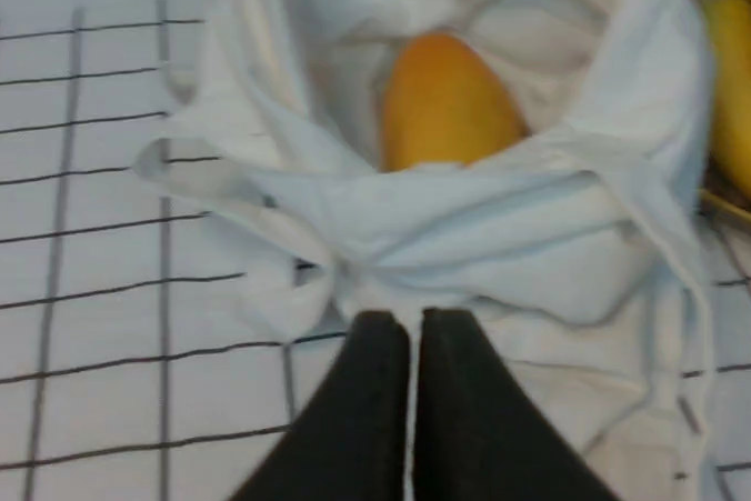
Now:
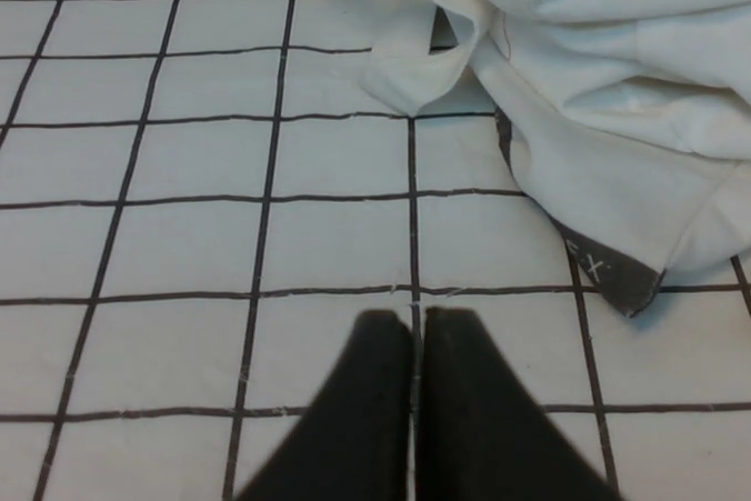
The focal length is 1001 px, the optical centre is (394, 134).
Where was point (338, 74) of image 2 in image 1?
[216, 306]
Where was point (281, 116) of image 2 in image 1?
[168, 354]
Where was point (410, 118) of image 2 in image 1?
[285, 345]
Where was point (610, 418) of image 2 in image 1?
out of view
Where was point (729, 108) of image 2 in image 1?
[549, 322]
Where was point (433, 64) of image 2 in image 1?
[299, 298]
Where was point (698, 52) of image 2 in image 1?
[514, 282]
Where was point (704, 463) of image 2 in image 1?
out of view
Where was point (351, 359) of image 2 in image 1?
on the gripper
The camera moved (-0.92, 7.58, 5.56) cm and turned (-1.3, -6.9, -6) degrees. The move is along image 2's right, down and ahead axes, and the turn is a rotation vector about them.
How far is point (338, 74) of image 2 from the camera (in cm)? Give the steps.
In image 1: (216, 306)
Lens distortion: small
Without the rotation = (216, 306) rotated by (1.3, 6.9, 6) degrees = (323, 267)
Parallax in y = 267 - 74 = 193 px
Pixels from centre = 267 - 134 = 133 px
Depth = (focal length × move down - pixels from centre × move ahead) / parallax = (1001 × 7.58 - 133 × 5.56) / 193 = (7587.58 - 739.48) / 193 = 6848.1 / 193 = 35.5 cm
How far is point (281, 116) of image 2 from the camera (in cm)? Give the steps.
In image 1: (168, 354)
Lens distortion: small
Without the rotation = (168, 354) rotated by (1.3, 6.9, 6) degrees = (273, 308)
Parallax in y = 308 - 116 = 192 px
Pixels from centre = 308 - 134 = 174 px
Depth = (focal length × move down - pixels from centre × move ahead) / parallax = (1001 × 7.58 - 174 × 5.56) / 192 = (7587.58 - 967.44) / 192 = 6620.14 / 192 = 34.5 cm
